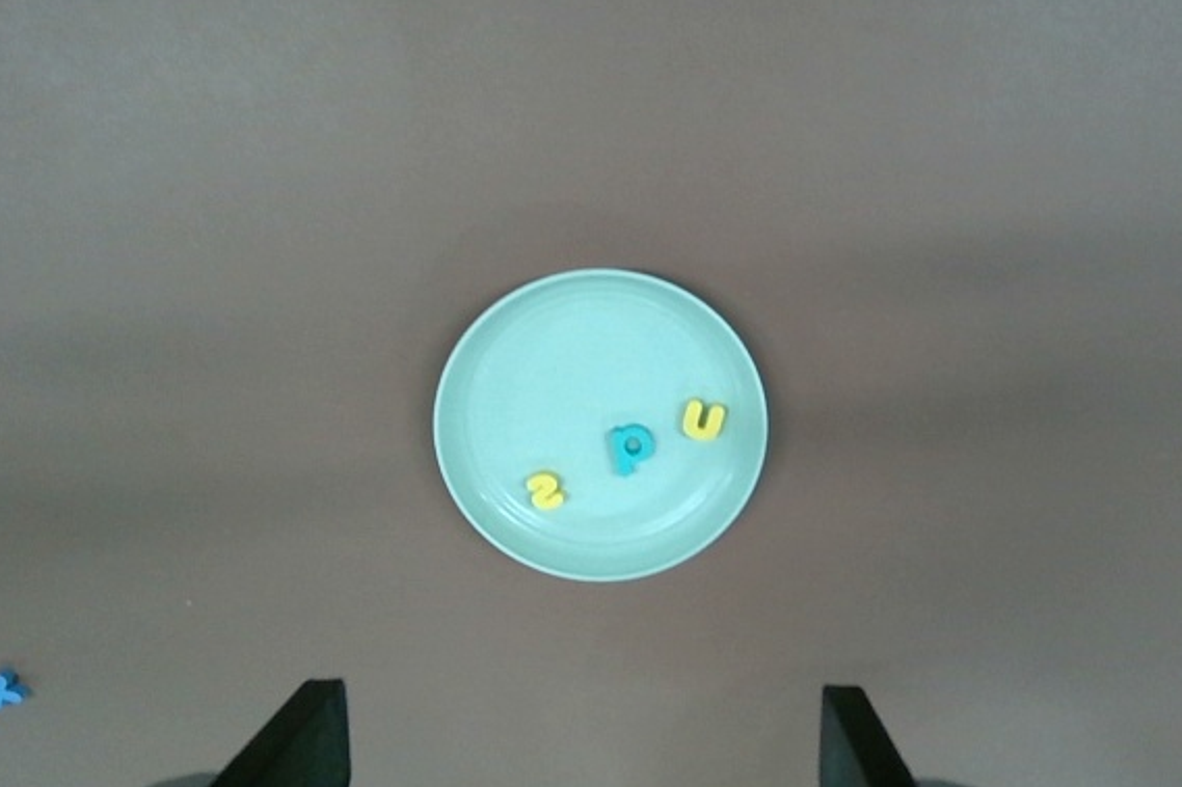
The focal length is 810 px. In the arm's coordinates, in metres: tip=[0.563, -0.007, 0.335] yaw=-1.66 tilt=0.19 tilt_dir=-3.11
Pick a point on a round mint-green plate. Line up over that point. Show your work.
Round mint-green plate: pixel (582, 356)
Going straight down, the gripper lands at: (606, 341)
Gap right in the image ≈ -0.015 m
Gap up in the image ≈ -0.008 m
Image right, in the arm's axes = (cos(yaw), sin(yaw)) = (cos(-1.66), sin(-1.66)) = (-0.089, -0.996)
Image up, in the arm's axes = (-sin(yaw), cos(yaw)) = (0.996, -0.089)
Move = gap right × image right + gap up × image up = -0.015 × (-0.089, -0.996) + (-0.008) × (0.996, -0.089) = (-0.007, 0.016) m
Target = tip + move = (0.563, -0.007) + (-0.007, 0.016) = (0.556, 0.009) m
Length of the move = √((-0.007)² + 0.016²) = 0.017 m
Lined up already (within 0.02 m)? 0.017 < 0.02, so yes
